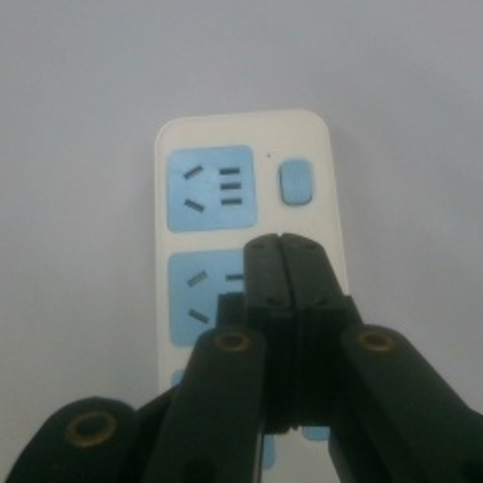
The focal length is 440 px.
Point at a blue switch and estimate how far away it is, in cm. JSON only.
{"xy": [296, 182], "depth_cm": 17.2}
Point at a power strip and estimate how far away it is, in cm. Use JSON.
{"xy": [236, 182], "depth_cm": 17.2}
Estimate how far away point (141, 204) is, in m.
0.202
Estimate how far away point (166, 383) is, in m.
0.155
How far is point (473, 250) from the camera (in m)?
0.195
